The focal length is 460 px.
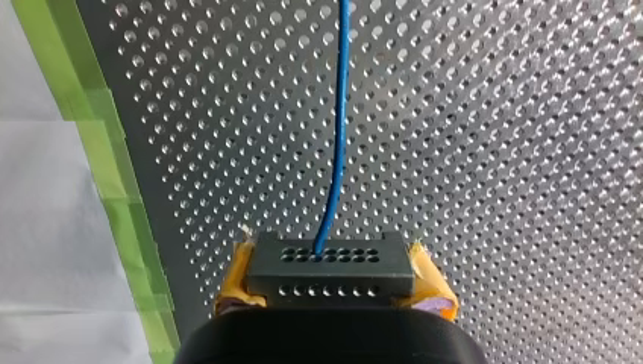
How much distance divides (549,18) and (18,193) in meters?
0.511

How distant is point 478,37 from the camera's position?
0.371 meters

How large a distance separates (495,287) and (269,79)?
0.332 metres

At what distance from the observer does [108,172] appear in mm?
438

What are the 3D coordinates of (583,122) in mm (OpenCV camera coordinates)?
(231, -65, 408)

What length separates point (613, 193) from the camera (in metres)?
0.445

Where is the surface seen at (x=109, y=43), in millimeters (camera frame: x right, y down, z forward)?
(-175, -124, 376)

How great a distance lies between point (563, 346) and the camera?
554 millimetres

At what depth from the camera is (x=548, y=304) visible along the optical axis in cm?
51.9

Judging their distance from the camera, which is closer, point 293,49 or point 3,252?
point 293,49

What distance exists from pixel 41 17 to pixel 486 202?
42.3cm

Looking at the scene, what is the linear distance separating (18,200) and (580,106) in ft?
1.777

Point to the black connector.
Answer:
(329,263)

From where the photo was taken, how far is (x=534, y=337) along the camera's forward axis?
547mm

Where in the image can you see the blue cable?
[338,129]

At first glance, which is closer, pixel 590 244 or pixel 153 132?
pixel 153 132

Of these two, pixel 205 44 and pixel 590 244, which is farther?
pixel 590 244

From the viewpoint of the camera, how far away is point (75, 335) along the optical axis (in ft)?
1.850

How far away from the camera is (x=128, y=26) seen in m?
0.369
